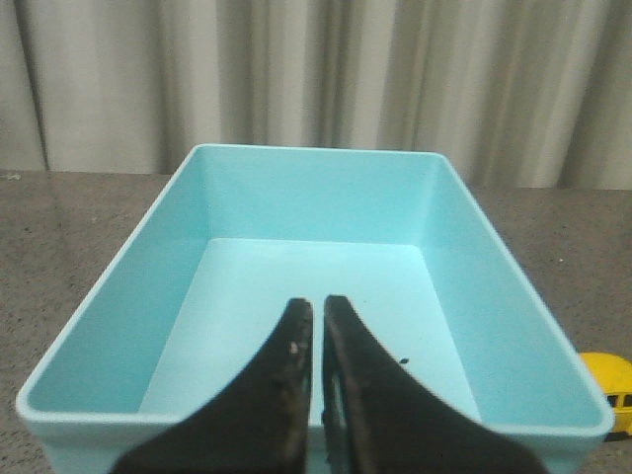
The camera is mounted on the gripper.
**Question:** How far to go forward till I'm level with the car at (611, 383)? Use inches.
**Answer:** 6.0

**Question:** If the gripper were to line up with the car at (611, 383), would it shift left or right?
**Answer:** right

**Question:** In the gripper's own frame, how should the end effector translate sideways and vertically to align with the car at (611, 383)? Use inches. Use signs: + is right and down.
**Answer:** 7.4, 5.3

